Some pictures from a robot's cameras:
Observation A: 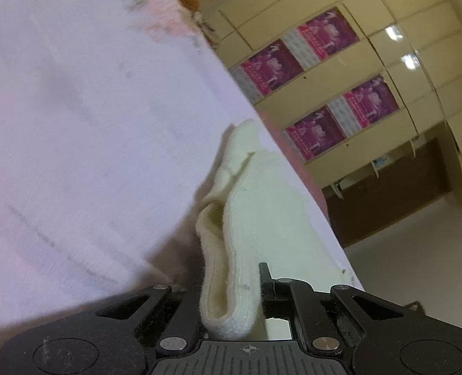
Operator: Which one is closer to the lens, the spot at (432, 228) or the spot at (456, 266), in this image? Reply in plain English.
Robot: The spot at (456, 266) is nearer.
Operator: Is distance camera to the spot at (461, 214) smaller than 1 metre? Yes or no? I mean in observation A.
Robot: No.
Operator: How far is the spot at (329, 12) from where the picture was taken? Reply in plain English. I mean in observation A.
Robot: It's 1.72 metres away.
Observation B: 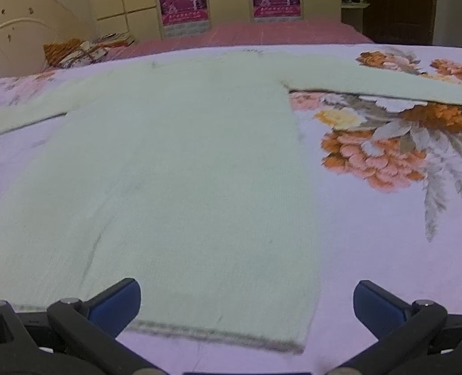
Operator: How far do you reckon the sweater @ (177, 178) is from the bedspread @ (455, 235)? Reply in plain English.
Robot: Around 0.23 metres, point to point.
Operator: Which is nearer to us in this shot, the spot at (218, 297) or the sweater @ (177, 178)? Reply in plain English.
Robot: That would be the spot at (218, 297).
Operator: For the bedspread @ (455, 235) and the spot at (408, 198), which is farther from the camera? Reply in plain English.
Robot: Probably the spot at (408, 198).
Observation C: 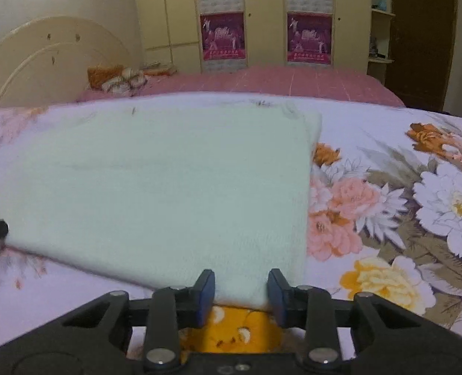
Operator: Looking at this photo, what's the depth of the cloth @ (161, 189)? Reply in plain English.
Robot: Roughly 0.22 metres from the viewpoint.
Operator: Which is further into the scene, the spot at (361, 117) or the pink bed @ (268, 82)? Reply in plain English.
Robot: The pink bed @ (268, 82) is farther.
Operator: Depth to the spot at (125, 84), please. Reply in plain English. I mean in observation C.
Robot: I'd estimate 1.64 metres.
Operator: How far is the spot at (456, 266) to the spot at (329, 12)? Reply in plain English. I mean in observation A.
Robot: Straight line: 2.82 metres.
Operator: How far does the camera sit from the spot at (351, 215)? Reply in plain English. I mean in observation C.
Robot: Estimated at 0.20 metres.
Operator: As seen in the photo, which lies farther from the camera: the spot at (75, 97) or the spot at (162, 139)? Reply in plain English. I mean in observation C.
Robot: The spot at (75, 97), I'd say.
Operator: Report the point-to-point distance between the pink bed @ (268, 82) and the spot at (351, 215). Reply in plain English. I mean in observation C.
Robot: That's roughly 1.38 metres.
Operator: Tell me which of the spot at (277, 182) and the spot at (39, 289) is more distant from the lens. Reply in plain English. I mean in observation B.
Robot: The spot at (277, 182) lies farther out.
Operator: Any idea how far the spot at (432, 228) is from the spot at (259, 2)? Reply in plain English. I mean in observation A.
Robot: Straight line: 3.16 metres.
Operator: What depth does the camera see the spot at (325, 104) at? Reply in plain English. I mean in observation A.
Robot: Close to 2.12 metres.
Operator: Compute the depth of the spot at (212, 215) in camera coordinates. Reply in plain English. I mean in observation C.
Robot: Maybe 0.19 metres.
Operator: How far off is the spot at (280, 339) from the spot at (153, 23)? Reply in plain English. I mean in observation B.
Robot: I'd say 2.76 metres.
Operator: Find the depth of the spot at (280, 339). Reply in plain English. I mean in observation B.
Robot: The depth is 0.16 metres.
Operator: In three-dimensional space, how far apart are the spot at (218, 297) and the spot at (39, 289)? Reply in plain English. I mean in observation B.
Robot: Approximately 0.13 metres.
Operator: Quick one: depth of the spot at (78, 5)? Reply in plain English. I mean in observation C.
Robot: Looks like 1.35 metres.
